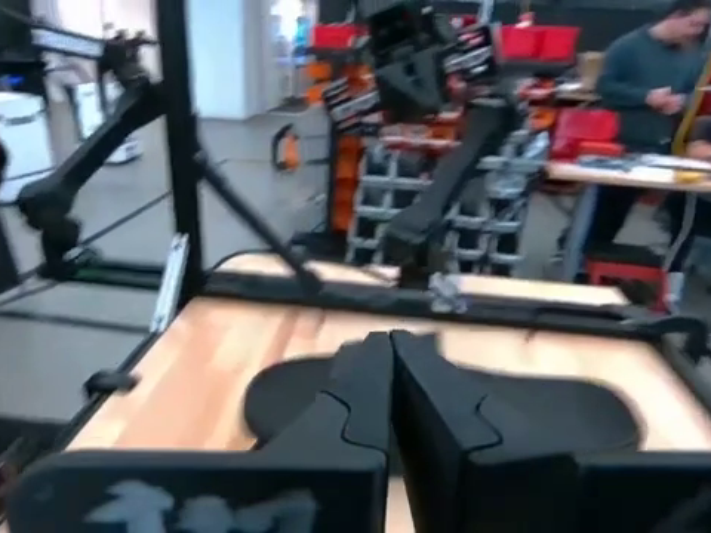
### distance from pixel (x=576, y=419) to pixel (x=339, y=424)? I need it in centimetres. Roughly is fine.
28 centimetres

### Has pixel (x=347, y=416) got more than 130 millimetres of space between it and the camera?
nope

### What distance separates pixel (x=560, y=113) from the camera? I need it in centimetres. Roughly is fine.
194 centimetres

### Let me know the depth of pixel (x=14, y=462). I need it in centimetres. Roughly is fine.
40 centimetres

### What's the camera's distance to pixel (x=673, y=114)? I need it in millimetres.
2182 millimetres

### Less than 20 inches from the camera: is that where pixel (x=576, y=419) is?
yep

